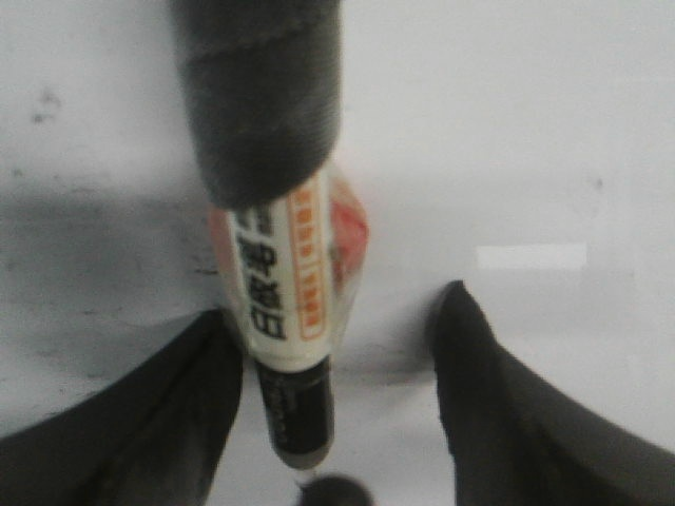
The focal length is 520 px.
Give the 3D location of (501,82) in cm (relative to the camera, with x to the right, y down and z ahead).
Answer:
(2.8, -2.5, 9.0)

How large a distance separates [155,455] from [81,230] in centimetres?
5.1

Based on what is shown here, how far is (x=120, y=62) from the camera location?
8.5 cm

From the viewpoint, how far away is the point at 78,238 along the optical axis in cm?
10.7

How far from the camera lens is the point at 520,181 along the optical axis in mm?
101

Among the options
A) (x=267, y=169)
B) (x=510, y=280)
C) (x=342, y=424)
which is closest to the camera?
(x=267, y=169)

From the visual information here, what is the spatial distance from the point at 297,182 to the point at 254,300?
2.4 centimetres

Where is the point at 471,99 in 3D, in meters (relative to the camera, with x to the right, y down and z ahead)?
(0.023, -0.023, 0.091)

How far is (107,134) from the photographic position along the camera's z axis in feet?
0.306

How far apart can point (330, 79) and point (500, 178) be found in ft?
0.161

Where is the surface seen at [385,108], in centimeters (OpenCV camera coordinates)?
(0.8, -2.2, 9.2)

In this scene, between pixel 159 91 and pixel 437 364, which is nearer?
pixel 159 91

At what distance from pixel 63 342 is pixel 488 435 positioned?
0.099 metres

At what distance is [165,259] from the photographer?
0.111 meters

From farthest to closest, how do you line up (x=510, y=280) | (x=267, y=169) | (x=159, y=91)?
(x=510, y=280) > (x=159, y=91) > (x=267, y=169)

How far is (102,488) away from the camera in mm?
63

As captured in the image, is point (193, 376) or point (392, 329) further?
point (392, 329)

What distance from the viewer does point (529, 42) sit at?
0.086 meters

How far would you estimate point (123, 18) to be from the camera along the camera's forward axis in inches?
3.20

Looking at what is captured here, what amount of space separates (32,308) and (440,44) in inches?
4.10

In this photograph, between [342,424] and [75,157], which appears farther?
[342,424]

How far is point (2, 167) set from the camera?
0.097m

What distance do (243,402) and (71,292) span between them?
51 millimetres
